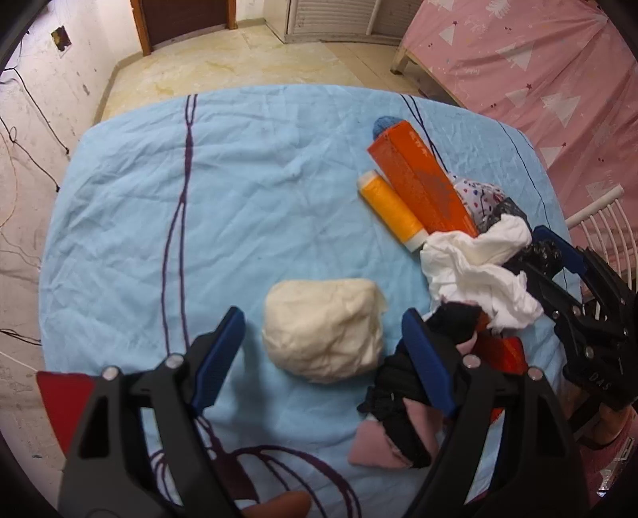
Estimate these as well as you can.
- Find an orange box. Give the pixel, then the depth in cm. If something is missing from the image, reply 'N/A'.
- (423, 179), 13.2 cm
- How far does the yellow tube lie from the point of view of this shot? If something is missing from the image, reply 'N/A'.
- 14.6 cm
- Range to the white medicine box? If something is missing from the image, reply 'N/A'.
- N/A
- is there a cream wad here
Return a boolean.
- true
